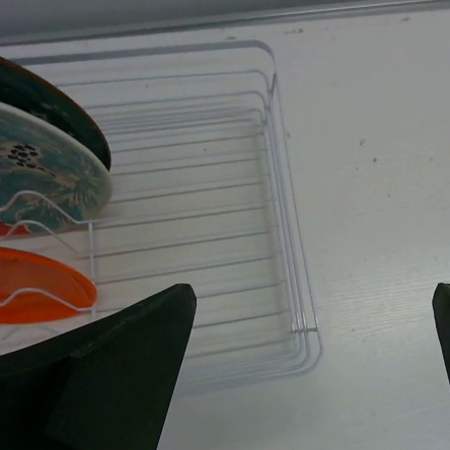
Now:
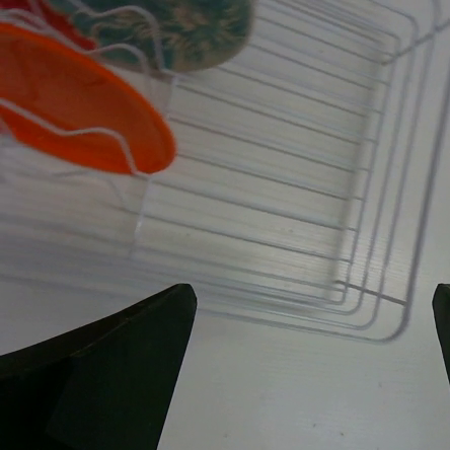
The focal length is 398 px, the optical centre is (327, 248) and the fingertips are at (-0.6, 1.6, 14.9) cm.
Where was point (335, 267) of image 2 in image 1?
[283, 319]
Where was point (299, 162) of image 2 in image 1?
[218, 244]
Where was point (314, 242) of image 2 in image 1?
[256, 305]
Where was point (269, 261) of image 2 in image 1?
[222, 338]
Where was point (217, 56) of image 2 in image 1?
[102, 195]
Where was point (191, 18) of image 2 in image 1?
[69, 179]
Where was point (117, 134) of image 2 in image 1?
[34, 289]
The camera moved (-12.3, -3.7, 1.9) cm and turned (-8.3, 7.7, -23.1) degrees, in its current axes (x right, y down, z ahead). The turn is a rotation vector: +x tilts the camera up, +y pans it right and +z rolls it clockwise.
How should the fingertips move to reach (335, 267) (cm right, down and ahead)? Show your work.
Same point in image 1: (283, 319)
Lens distortion: small
With the camera's turn undone = (283, 319) rotated by (8.3, -7.7, 23.1) degrees = (216, 229)
Parallax in x = 216 − 335 = -119 px
Pixels from centre = 216 − 327 = -111 px
Depth = (focal length × move right − pixels from centre × move ahead) / parallax = (398 × (-12.3) − (-111) × 1.9) / (-119) = (-4895.4 − (-210.9)) / (-119) = -4684.5 / (-119) = 39.4 cm
Right of the camera = (x − centre x) × depth / focal length = (335 − 327) × 39.4 / 398 = 0.8 cm
Down from the camera = (y − centre y) × depth / focal length = (267 − 248) × 39.4 / 398 = 1.9 cm
Offset = (right, down, depth) − fingertips = (0.8, 1.9, 39.4) − (-0.6, 1.6, 14.9) = (1.4, 0.3, 24.5) cm
Between the fingers? no
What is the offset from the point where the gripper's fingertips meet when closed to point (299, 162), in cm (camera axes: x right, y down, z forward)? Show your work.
Same point in image 1: (218, 244)
Lens distortion: small
With the camera's turn undone = (218, 244) rotated by (8.3, -7.7, 23.1) degrees = (180, 129)
Parallax in x = 180 − 299 = -119 px
Pixels from centre = 180 − 327 = -147 px
Depth = (focal length × move right − pixels from centre × move ahead) / parallax = (398 × (-12.3) − (-147) × 1.9) / (-119) = (-4895.4 − (-279.3)) / (-119) = -4616.1 / (-119) = 38.8 cm
Right of the camera = (x − centre x) × depth / focal length = (299 − 327) × 38.8 / 398 = -2.7 cm
Down from the camera = (y − centre y) × depth / focal length = (162 − 248) × 38.8 / 398 = -8.4 cm
Offset = (right, down, depth) − fingertips = (-2.7, -8.4, 38.8) − (-0.6, 1.6, 14.9) = (-2.1, -10.0, 23.9) cm
Between the fingers? no
